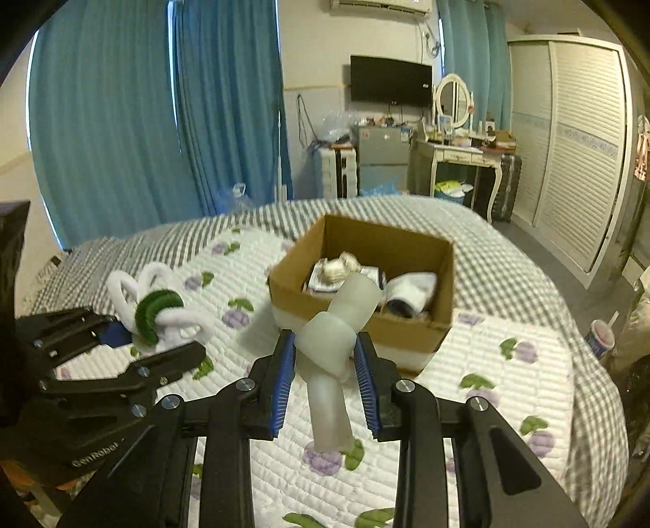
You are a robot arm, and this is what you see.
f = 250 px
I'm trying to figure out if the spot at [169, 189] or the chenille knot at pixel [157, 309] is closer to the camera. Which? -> The chenille knot at pixel [157, 309] is nearer.
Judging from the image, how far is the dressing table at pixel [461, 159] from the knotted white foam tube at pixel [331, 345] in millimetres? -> Somewhere around 2129 mm.
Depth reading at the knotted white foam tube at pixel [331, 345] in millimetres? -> Around 108 mm.
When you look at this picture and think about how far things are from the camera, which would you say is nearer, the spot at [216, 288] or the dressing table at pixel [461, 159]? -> The spot at [216, 288] is nearer.
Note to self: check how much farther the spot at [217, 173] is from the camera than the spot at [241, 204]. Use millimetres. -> It's 349 mm deeper.
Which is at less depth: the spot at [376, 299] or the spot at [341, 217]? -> It looks like the spot at [376, 299] is nearer.
